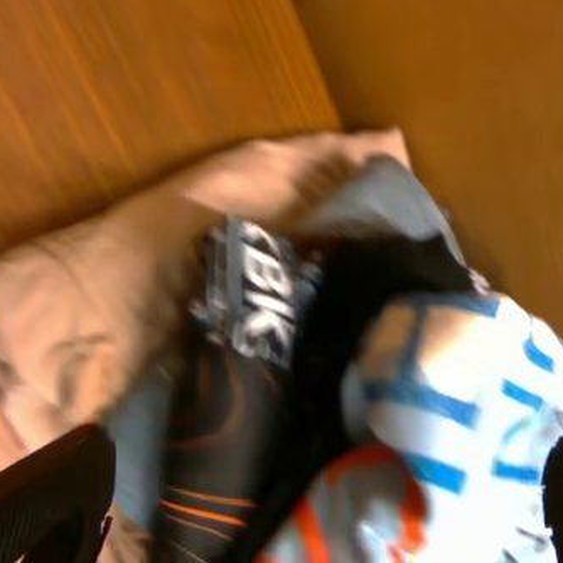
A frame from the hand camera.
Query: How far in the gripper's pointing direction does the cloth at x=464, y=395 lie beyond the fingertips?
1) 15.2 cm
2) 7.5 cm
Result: 2
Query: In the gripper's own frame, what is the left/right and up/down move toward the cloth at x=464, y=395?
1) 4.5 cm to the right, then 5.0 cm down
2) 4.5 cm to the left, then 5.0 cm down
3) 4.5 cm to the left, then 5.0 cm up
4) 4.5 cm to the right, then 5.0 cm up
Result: 1
